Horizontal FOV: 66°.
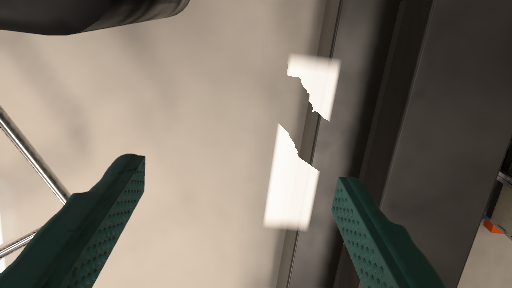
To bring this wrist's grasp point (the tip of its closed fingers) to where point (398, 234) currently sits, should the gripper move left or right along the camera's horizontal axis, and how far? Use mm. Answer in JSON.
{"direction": "right", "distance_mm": 52}

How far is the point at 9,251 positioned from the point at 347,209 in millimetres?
211

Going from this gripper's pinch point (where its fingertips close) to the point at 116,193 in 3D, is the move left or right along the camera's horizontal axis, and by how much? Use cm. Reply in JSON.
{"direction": "left", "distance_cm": 4.0}

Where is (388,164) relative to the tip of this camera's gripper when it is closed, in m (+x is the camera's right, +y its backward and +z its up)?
(0.076, -0.037, 0.006)

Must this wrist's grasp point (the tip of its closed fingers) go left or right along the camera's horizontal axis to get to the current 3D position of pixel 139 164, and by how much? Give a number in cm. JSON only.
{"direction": "left", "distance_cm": 3.9}

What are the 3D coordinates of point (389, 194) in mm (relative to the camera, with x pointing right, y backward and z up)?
(71, -208, -27)

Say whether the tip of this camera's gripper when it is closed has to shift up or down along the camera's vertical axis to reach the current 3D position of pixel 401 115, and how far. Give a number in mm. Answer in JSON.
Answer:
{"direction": "up", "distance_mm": 31}

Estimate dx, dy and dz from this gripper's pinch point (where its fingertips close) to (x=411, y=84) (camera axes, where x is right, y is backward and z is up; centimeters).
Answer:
(8.2, -2.2, 4.6)

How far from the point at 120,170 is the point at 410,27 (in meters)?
0.153

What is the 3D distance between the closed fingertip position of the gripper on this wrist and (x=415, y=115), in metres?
0.095

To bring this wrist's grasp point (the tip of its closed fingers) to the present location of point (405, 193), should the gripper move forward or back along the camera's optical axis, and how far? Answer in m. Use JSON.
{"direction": "forward", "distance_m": 0.041}

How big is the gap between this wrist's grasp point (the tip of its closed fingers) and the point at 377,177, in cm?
8.9

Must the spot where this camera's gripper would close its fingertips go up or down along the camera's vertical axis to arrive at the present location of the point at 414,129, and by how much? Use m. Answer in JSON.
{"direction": "up", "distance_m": 0.024}

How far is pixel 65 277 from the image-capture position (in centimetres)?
9.0

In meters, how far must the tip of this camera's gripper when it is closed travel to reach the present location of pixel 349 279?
0.121

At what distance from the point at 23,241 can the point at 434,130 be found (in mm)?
244

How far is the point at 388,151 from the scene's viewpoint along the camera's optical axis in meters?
0.206

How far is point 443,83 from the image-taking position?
18.9 centimetres

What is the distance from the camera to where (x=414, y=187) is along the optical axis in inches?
8.16

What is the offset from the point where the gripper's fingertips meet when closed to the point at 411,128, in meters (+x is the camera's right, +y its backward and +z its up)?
(0.084, -0.029, 0.025)
